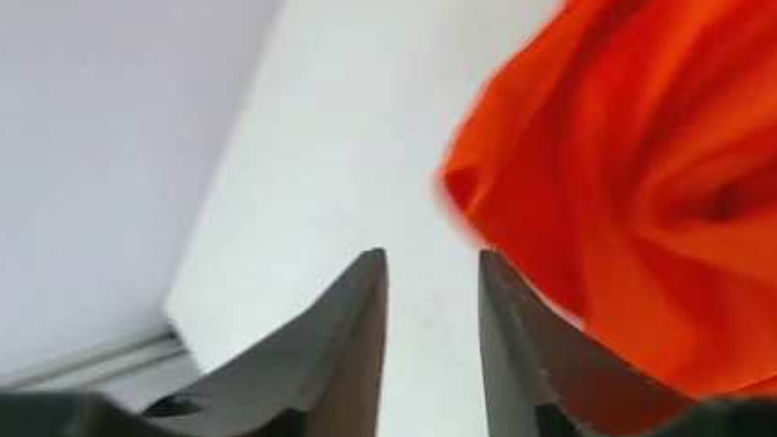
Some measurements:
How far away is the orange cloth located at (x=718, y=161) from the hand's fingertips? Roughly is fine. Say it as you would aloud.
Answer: Six inches.
